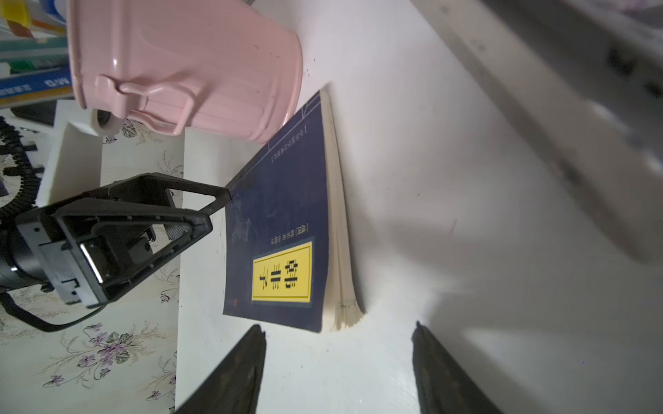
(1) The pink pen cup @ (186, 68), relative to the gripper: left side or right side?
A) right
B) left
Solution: B
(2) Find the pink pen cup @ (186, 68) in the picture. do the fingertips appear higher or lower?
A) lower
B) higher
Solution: A
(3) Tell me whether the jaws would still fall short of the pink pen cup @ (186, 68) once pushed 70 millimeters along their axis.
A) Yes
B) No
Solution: A
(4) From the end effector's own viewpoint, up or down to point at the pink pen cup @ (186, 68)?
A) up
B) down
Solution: A
